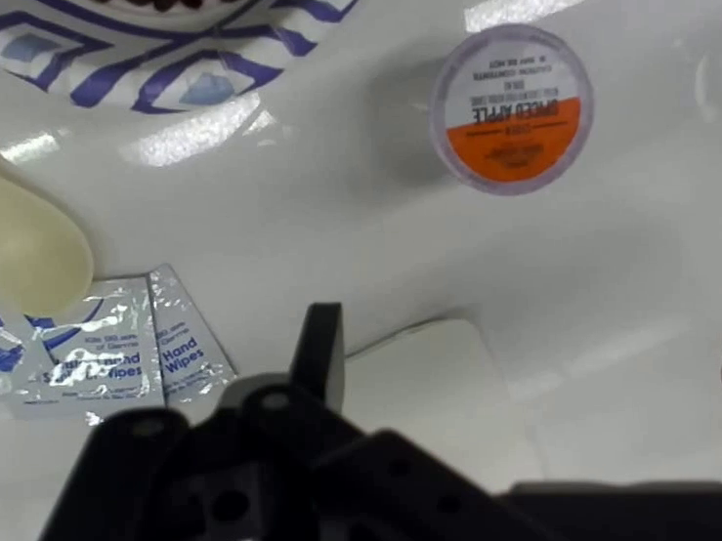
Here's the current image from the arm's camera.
1. Please work out how wide the orange-and-white lid at (513, 96) is.
Around 0.049 m
2. From this vantage point, how far off is the orange-and-white lid at (513, 96)?
Around 0.209 m
